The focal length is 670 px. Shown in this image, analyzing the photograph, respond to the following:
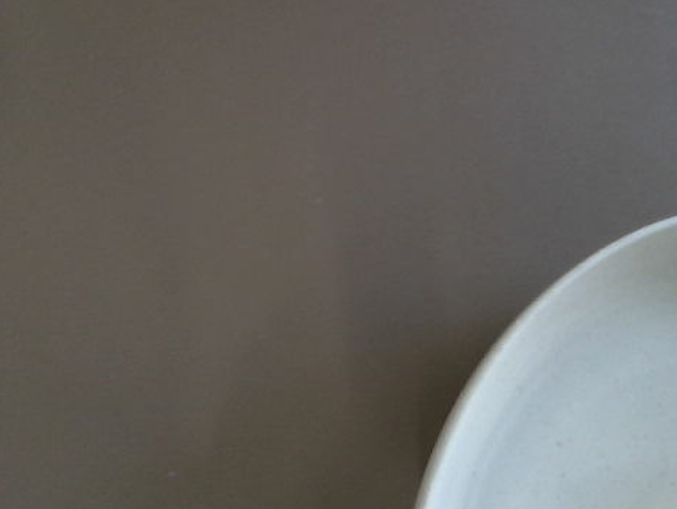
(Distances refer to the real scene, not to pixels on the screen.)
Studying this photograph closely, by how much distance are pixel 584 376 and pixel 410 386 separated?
0.174ft

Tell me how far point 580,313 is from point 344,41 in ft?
0.333

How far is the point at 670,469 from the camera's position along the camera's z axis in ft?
0.641

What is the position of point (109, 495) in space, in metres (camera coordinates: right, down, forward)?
(-0.060, 0.063, 0.175)

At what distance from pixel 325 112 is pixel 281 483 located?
0.333 feet

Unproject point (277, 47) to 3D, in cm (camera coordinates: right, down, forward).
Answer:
(-1.7, -5.8, 19.0)

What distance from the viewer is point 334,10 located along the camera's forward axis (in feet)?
0.630

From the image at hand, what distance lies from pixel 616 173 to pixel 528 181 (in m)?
0.026

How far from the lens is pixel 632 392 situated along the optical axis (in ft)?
0.646

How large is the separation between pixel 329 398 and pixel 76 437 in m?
0.067

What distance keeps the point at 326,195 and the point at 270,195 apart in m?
0.015

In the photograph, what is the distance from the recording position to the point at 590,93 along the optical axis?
19.4cm

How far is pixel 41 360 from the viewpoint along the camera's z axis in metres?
0.178

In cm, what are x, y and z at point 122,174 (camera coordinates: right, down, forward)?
(-5.8, -2.1, 18.4)

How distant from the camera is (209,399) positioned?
17.9cm

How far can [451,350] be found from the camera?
7.22 inches

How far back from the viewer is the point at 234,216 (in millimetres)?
185

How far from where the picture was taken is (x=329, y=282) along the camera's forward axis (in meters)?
0.184
